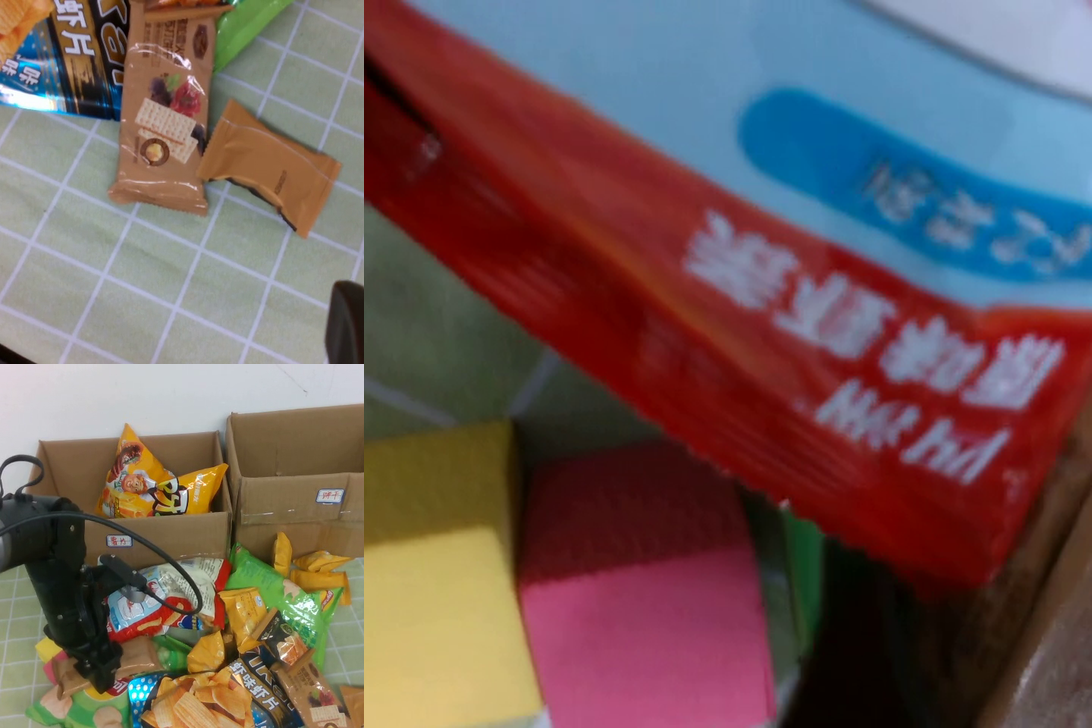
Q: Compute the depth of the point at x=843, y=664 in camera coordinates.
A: The camera depth at the point at x=843, y=664 is 82 millimetres.
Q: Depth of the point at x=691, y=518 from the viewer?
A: In camera coordinates, the point at x=691, y=518 has a depth of 142 millimetres.
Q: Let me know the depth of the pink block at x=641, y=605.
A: The pink block at x=641, y=605 appears at a camera distance of 139 millimetres.
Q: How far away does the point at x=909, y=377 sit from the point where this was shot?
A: The image puts the point at x=909, y=377 at a depth of 75 millimetres.
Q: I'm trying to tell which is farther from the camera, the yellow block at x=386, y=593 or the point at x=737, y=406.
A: Between the yellow block at x=386, y=593 and the point at x=737, y=406, the more distant from the lens is the yellow block at x=386, y=593.
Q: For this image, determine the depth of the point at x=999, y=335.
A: The z-distance from the camera to the point at x=999, y=335 is 73 millimetres.
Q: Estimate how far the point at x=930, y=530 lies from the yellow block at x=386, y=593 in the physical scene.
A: The Euclidean distance from the yellow block at x=386, y=593 to the point at x=930, y=530 measures 85 millimetres.
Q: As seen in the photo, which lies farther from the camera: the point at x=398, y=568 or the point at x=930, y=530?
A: For the point at x=398, y=568 versus the point at x=930, y=530, the deeper object is the point at x=398, y=568.
